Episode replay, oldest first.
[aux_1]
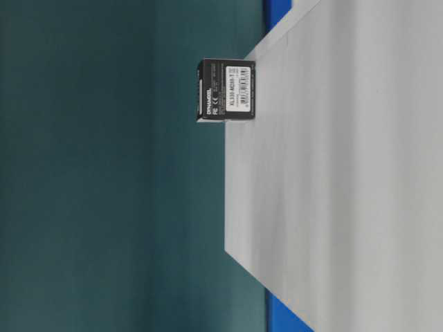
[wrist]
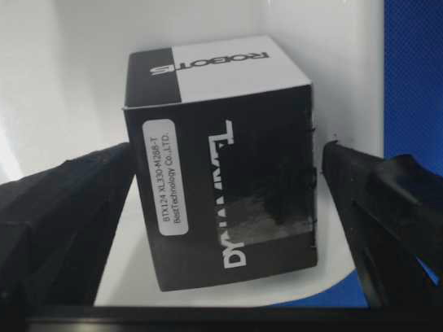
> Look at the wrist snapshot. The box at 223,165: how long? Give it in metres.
My estimate is 0.076m.
